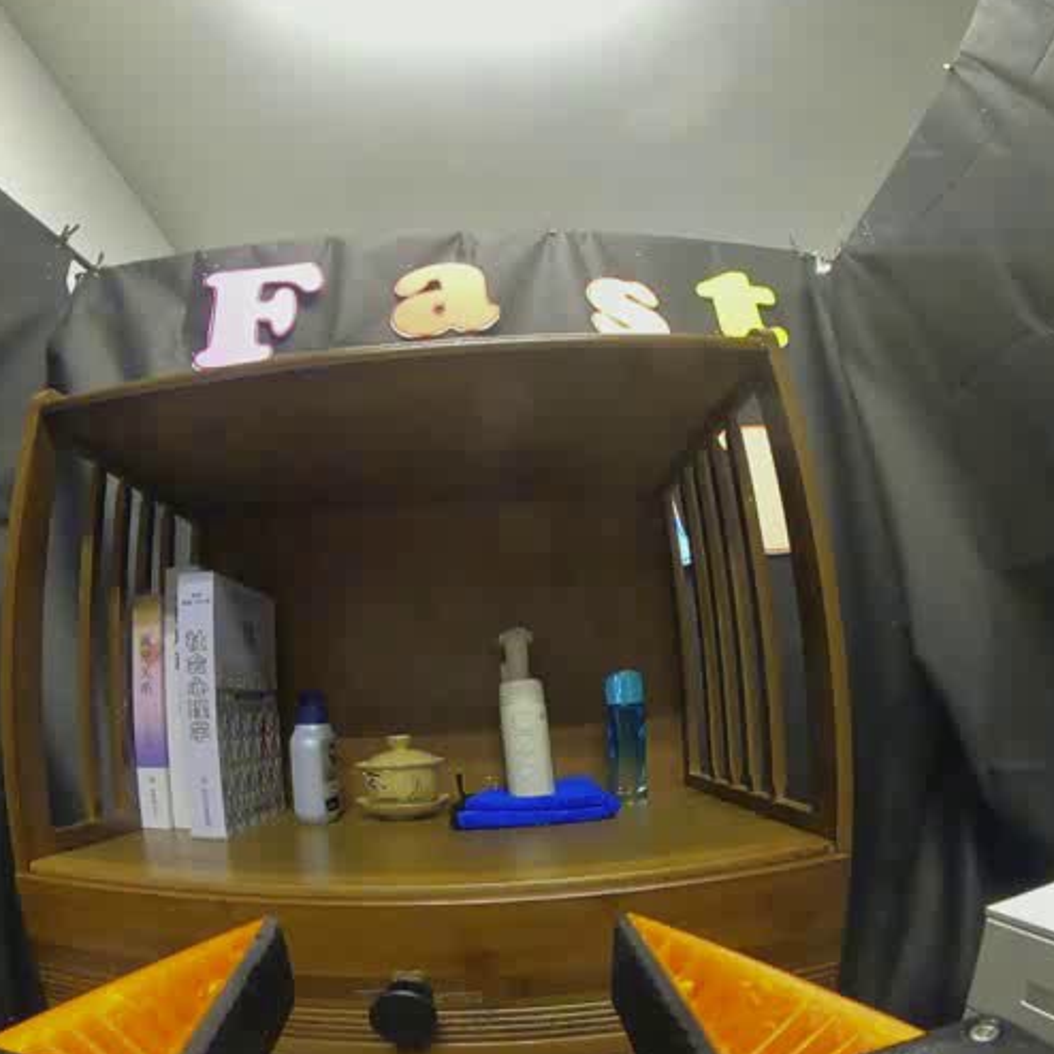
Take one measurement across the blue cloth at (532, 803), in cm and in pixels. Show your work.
Physical span ≈ 13.2 cm
Edges: (456, 811), (613, 796)
Apparent span = sqrt((613 - 456)^2 + (811 - 796)^2) = 158 px
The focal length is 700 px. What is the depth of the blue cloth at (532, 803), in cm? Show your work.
Distance = focal length * physical span / apparent span = 700 * 13.2 / 158 = 58.5 cm
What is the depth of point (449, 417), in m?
0.537
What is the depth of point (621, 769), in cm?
63.4
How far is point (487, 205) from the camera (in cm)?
201.7
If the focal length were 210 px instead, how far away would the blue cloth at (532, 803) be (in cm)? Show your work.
Distance = focal length * physical span / apparent span = 210 * 13.2 / 158 = 17.5 cm
